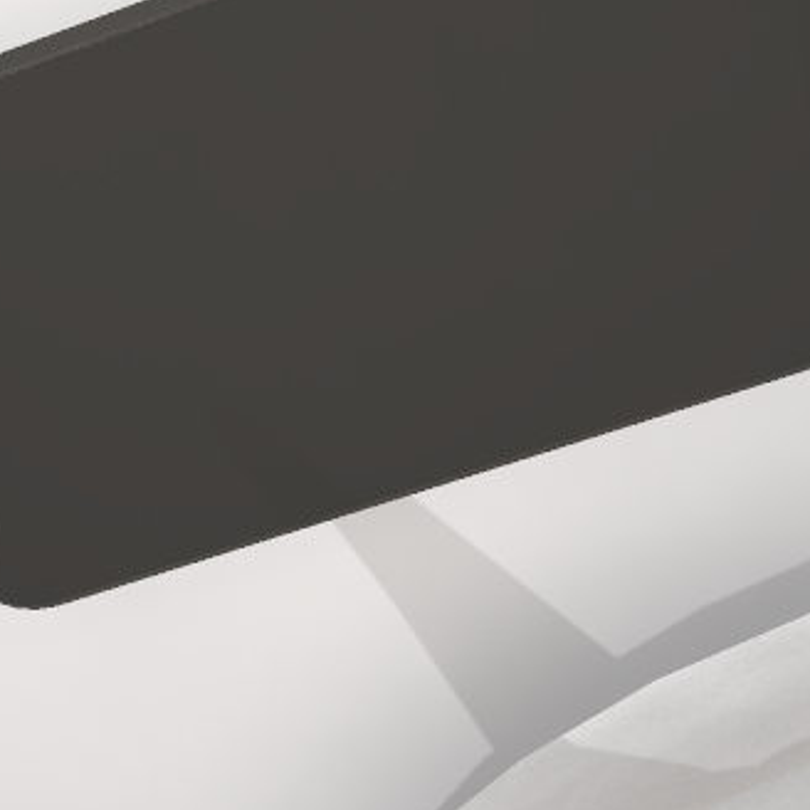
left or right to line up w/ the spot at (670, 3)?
right
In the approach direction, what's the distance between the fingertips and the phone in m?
roughly 0.044m
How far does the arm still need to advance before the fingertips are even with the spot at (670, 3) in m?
roughly 0.053m
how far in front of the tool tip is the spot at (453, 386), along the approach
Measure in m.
roughly 0.036m
